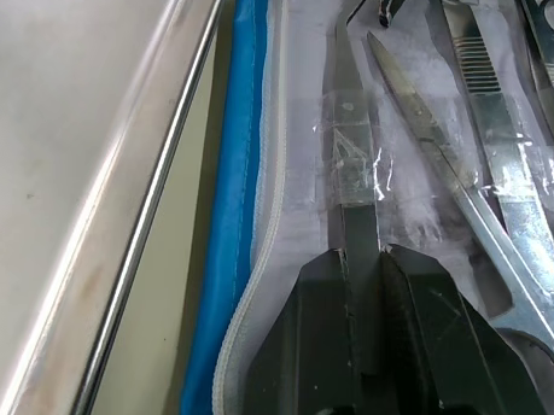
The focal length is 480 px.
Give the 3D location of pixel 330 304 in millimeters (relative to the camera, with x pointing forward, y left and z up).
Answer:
(72, -8, -15)

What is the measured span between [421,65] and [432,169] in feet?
0.124

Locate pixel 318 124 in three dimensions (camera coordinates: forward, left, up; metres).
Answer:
(0.127, -0.011, 0.022)

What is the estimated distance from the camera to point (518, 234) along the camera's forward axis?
0.101 m

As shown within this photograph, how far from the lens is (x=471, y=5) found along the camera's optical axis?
0.145 m

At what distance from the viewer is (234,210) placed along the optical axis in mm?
114

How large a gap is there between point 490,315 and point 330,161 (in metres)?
0.052

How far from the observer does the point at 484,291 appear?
0.316 feet

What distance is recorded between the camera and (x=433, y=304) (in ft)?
0.230

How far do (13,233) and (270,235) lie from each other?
71 mm

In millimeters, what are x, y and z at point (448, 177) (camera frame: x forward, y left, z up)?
(112, -41, 7)

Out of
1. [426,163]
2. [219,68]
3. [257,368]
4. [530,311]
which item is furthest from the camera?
[219,68]

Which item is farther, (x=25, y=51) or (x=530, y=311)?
(x=25, y=51)

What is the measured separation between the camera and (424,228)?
0.346 ft

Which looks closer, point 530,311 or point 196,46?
point 530,311

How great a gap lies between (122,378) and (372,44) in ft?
0.369

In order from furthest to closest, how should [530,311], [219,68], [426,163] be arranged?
1. [219,68]
2. [426,163]
3. [530,311]

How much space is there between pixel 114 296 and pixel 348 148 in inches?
2.54

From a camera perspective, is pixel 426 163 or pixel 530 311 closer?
pixel 530 311

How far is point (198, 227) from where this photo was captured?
0.394 feet

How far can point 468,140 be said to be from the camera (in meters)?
0.117

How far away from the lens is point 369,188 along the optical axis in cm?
11.1

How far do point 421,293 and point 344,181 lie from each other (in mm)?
46
